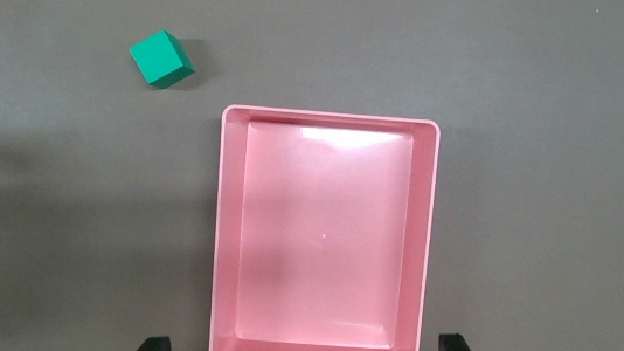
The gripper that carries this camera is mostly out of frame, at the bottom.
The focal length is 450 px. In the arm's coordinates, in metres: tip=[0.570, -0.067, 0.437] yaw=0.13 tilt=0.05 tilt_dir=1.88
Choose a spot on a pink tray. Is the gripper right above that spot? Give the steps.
Pink tray: pixel (326, 193)
Where the gripper would land: (328, 200)
Offset right in the picture ≈ -0.003 m
Offset up in the picture ≈ 0.008 m
Picture right, in the arm's axes = (cos(yaw), sin(yaw)) = (cos(0.13), sin(0.13)) = (0.992, 0.130)
Picture up, in the arm's axes = (-sin(yaw), cos(yaw)) = (-0.130, 0.992)
Move = offset right · picture right + offset up · picture up = -0.003 · (0.992, 0.130) + 0.008 · (-0.130, 0.992) = (-0.004, 0.008) m
New position = tip + move = (0.570, -0.067) + (-0.004, 0.008) = (0.566, -0.059) m
Distance to move = √((-0.004)² + 0.008²) = 0.009 m
Lined up (within 0.02 m)? 0.009 < 0.02, so yes
